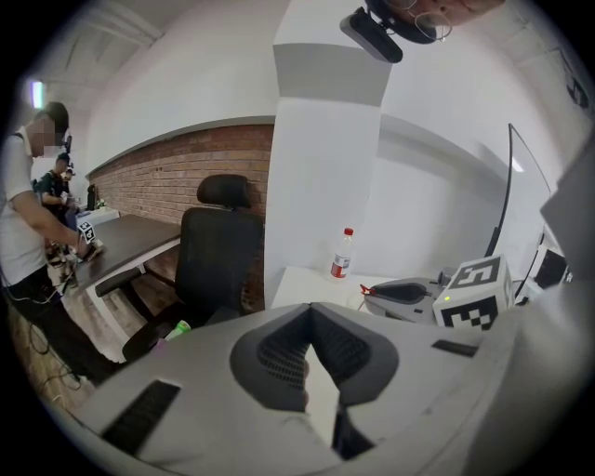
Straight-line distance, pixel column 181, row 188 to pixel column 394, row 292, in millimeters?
1219 millimeters
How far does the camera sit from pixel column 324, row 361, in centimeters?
8.2 centimeters
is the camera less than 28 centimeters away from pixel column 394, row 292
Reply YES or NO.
YES
